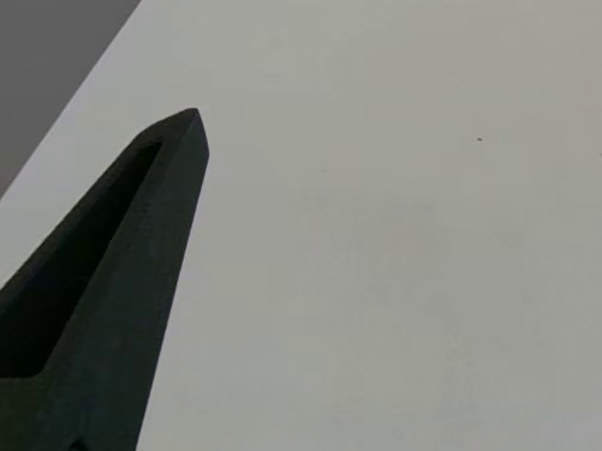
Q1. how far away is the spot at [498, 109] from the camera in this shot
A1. 0.456 m

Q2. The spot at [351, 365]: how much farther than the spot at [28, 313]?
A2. 0.248 m

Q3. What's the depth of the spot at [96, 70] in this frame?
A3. 0.502 m

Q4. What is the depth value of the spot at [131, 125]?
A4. 0.459 m

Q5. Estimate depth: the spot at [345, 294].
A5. 0.364 m

